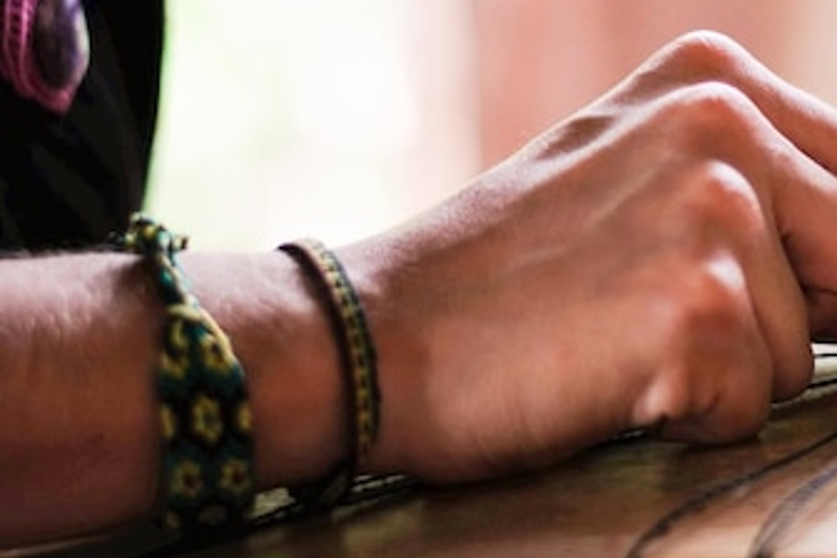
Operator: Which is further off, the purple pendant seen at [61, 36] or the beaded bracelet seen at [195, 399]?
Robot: The purple pendant.
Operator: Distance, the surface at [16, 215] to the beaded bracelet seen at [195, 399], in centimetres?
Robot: Best guess: 21.9 cm.
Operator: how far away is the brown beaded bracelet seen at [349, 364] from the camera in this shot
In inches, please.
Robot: Looks like 25.2 in.
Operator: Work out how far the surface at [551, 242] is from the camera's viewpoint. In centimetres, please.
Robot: It's about 65.3 cm away.
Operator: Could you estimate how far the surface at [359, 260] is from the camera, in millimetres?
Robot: 657 mm, roughly.
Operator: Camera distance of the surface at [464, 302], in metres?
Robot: I'd say 0.645 m.
